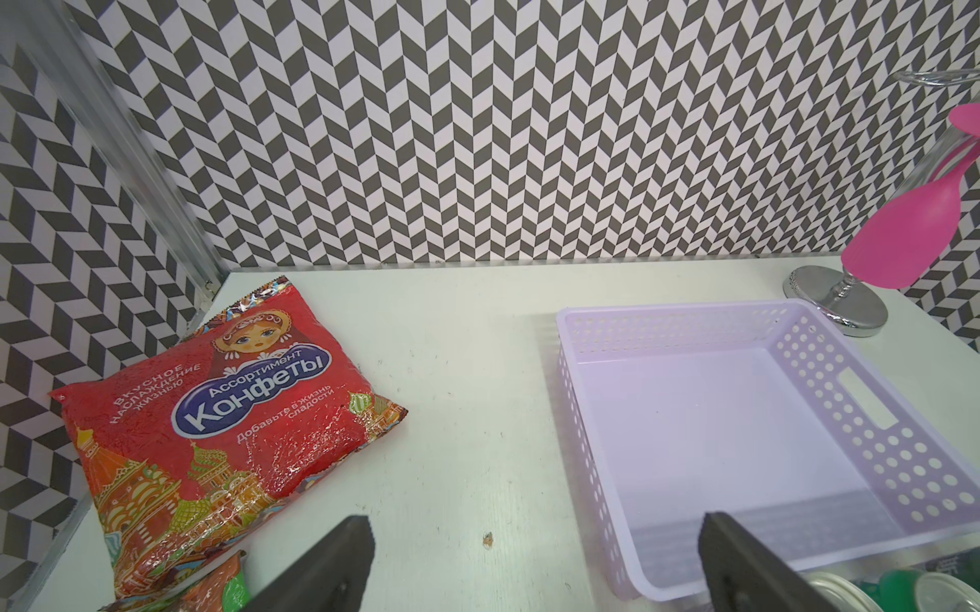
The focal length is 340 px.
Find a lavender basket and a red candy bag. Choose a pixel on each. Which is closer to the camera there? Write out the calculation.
Lavender basket: at (733, 409), depth ≈ 42.2 cm
Red candy bag: at (219, 426), depth ≈ 30.7 cm
Comparison: 30.7 < 42.2
Closer to the camera: red candy bag
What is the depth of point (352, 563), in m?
0.081
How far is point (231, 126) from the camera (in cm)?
40.2
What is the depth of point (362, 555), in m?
0.086
